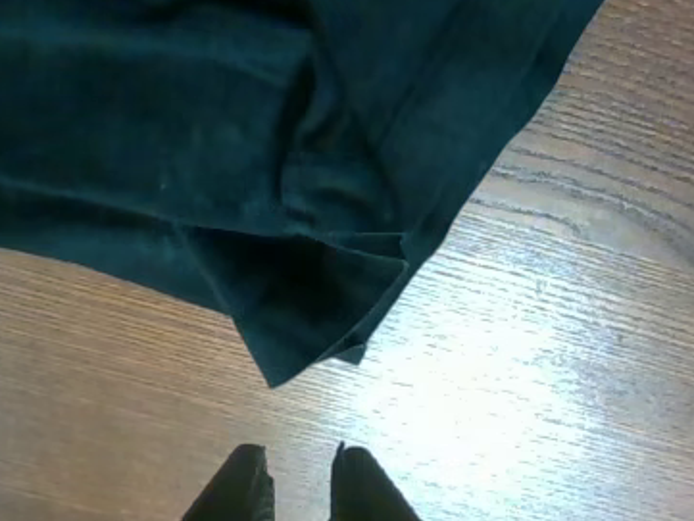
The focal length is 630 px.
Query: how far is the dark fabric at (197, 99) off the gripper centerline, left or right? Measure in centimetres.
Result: 3.1 centimetres left
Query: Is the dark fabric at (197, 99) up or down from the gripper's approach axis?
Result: up
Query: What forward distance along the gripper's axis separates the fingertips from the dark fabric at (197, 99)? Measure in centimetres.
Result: 11.2 centimetres
